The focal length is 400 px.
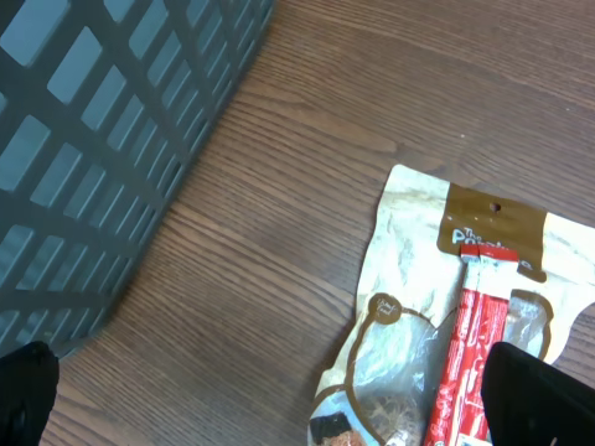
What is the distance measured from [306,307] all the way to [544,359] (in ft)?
0.520

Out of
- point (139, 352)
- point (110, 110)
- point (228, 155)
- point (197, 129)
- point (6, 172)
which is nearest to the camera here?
point (6, 172)

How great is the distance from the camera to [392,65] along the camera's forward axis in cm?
33.8

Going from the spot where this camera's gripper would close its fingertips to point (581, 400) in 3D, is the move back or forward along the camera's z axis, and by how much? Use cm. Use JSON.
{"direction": "back", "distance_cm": 2.4}

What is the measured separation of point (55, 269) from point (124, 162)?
0.059 meters

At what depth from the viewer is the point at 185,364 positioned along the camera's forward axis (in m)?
0.289

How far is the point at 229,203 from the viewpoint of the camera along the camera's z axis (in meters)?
0.314

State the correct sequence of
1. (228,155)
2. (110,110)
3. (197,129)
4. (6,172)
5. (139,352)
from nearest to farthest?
(6,172)
(110,110)
(197,129)
(139,352)
(228,155)

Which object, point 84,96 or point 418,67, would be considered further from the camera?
point 418,67

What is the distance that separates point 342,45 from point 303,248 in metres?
0.177

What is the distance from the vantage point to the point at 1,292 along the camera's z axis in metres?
0.145

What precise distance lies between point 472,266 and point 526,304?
0.041 m

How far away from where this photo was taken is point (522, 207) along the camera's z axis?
30.7 centimetres

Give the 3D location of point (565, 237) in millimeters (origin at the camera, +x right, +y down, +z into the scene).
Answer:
(188, 10, 297)

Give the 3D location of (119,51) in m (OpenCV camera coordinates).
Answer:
(-0.068, -0.066, 0.149)

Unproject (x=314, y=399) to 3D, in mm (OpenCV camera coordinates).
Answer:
(11, 123, 282)

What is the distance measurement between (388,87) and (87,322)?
28.3cm

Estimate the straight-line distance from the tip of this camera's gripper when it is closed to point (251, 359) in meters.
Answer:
0.206

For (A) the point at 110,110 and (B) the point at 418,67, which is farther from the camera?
(B) the point at 418,67

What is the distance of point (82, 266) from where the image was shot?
0.648ft

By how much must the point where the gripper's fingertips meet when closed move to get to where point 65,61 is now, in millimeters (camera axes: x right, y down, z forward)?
(-72, -90, 38)

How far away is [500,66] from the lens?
33.5 cm

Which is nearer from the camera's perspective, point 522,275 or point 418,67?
point 522,275

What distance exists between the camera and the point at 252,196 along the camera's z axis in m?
0.315

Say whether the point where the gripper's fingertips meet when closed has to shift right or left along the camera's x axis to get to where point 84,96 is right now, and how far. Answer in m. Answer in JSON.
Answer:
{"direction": "left", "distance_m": 0.068}

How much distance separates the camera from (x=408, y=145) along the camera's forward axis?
0.322m

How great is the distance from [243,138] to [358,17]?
145 mm
